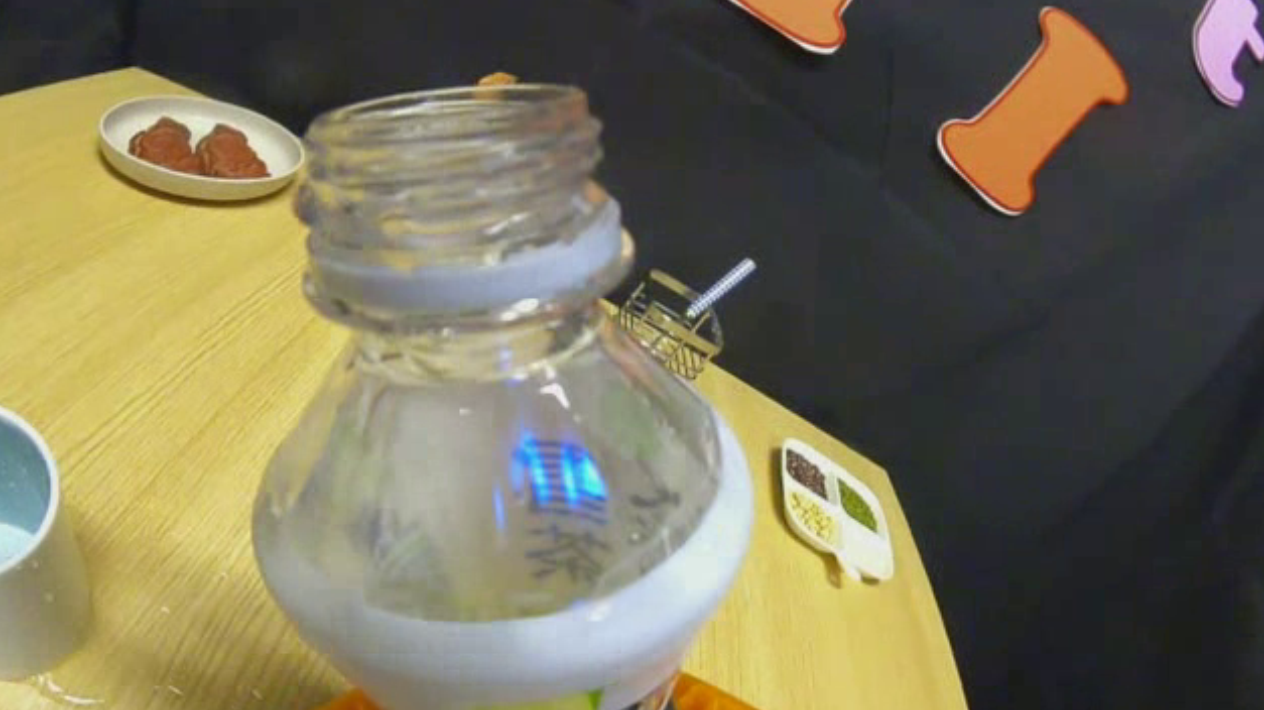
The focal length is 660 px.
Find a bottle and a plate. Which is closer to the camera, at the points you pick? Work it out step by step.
Bottle: at (500, 503), depth: about 6.9 cm
Plate: at (224, 190), depth: about 49.9 cm
Compare the depths: 6.9 < 49.9
Answer: bottle
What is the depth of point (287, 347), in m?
0.418
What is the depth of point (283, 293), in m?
0.458
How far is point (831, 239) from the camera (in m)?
0.628
